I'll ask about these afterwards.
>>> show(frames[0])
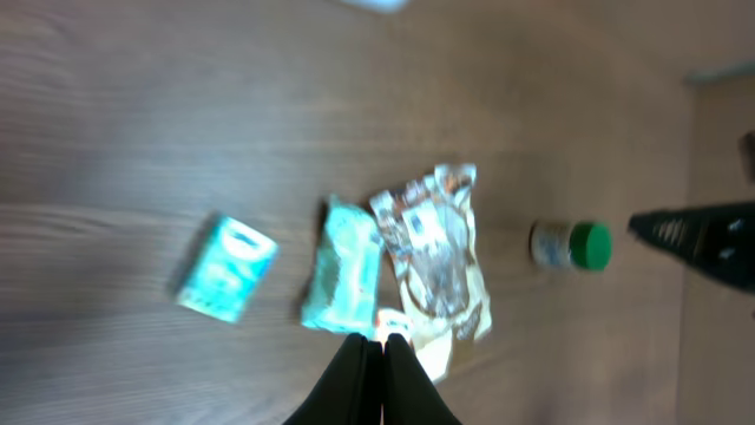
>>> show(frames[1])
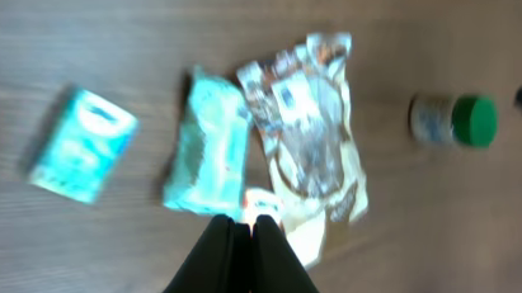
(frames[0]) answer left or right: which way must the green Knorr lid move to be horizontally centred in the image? Left
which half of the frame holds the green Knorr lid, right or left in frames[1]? Right
